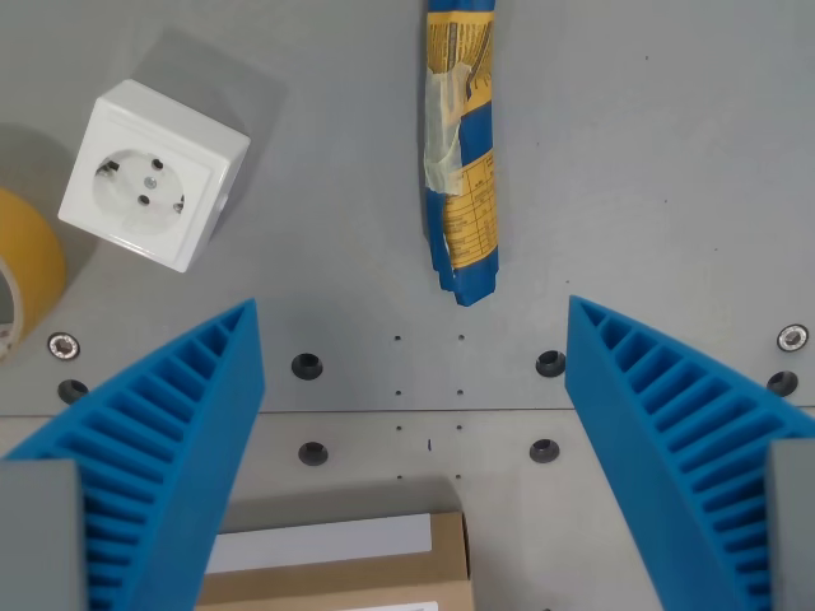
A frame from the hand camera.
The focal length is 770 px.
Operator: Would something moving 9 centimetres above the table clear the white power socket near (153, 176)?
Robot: Yes
